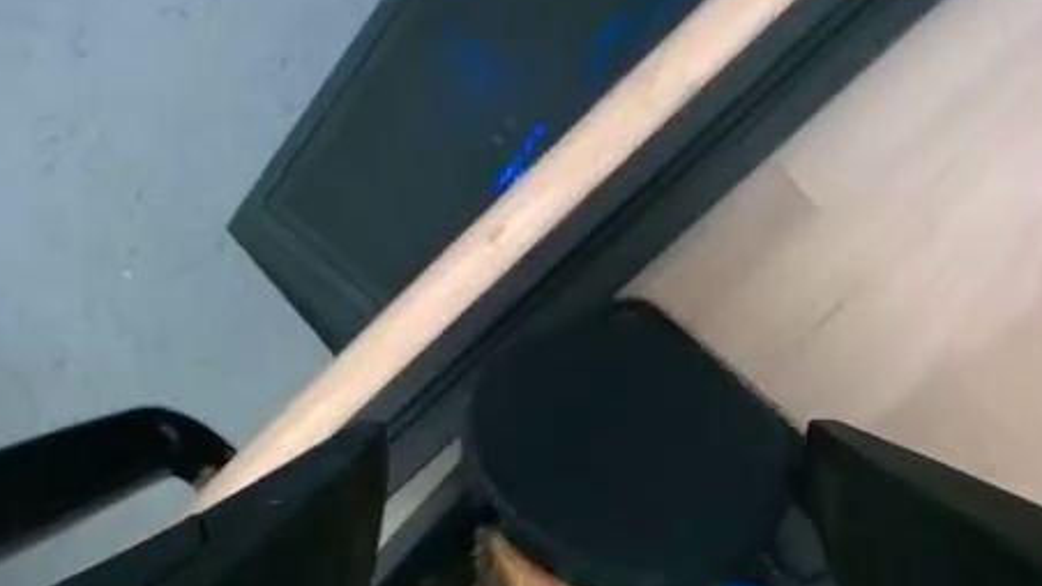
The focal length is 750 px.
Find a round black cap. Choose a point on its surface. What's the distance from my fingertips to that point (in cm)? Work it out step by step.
Where the fingertips would meet: pixel (591, 446), depth ≈ 11.0 cm
Round black cap: pixel (632, 448), depth ≈ 10.5 cm
Ahead = object depth − fingertip depth = 10.5 − 11.0 = -0.5 cm
Right of the fingertips ≈ 0.5 cm
Down from the fingertips ≈ -0.1 cm
Straight-line distance = √(ahead² + right² + down²) = √((-0.5)² + 0.5² + (-0.1)²) = 0.7 cm
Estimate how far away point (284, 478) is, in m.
0.084
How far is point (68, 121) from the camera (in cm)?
113.2
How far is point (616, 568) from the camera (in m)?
0.095
